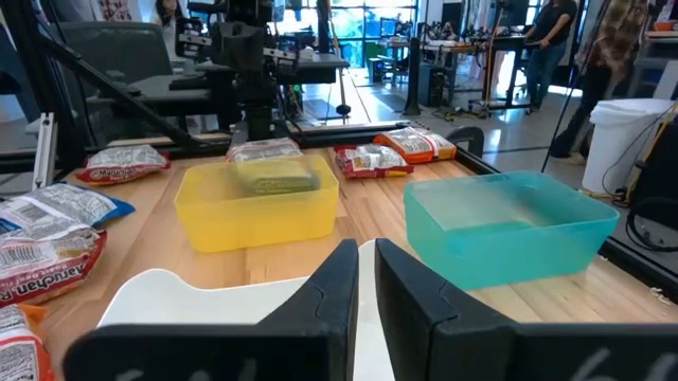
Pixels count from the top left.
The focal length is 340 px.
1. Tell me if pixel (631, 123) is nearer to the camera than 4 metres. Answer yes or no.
Yes
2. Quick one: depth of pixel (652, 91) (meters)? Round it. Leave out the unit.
2.9
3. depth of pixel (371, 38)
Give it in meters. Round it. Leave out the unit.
4.2
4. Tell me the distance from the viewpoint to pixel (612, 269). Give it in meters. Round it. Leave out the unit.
0.4
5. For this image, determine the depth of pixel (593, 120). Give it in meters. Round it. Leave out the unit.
2.3
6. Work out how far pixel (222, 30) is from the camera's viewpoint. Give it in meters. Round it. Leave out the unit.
0.5
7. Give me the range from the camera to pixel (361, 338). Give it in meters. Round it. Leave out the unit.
0.3
